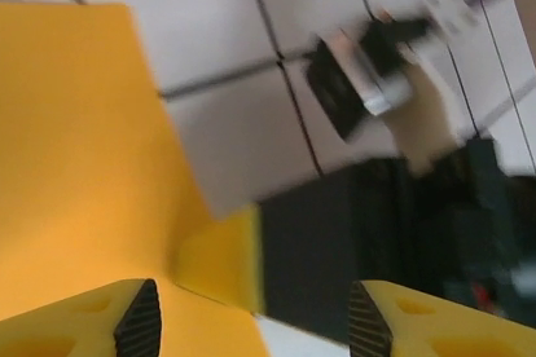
[request] How far past the fingertips, in the pointing direction, is the paper at (16, 154)?
[reply] Roughly 73 mm.
[request] is the paper at (16, 154) more right than the gripper fingers
[reply] no
